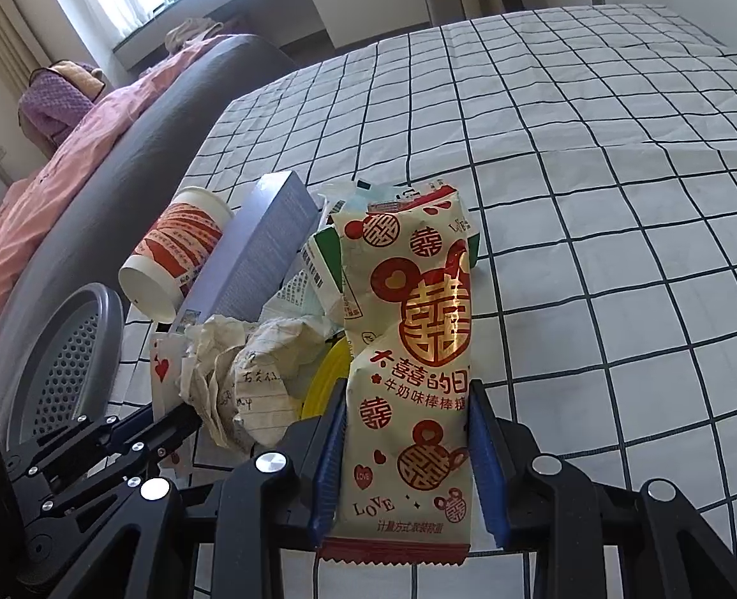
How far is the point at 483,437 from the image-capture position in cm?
8.6

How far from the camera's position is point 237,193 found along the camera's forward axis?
1.203 feet

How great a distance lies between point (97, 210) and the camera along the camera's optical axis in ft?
1.79

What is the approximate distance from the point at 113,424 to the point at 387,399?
185 millimetres

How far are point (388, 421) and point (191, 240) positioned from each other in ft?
0.64

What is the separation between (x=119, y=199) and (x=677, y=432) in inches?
30.19

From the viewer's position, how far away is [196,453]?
0.21 metres

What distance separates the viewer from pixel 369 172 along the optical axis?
30.0 cm

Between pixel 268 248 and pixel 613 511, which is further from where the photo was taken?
pixel 268 248

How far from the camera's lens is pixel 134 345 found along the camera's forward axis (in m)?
0.30

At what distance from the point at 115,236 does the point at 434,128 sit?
1.803 feet

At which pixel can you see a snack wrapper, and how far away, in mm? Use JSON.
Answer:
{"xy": [409, 350], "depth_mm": 108}

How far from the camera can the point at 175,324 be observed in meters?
0.22

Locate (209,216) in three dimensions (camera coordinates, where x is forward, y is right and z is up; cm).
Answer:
(24.9, -11.0, 5.6)

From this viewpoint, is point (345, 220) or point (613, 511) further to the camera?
point (345, 220)

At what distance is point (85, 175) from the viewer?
60.4 cm

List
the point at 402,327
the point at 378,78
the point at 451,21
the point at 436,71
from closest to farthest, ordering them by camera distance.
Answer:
the point at 402,327, the point at 436,71, the point at 378,78, the point at 451,21

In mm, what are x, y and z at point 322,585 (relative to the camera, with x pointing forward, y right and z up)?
(145, -25, -131)
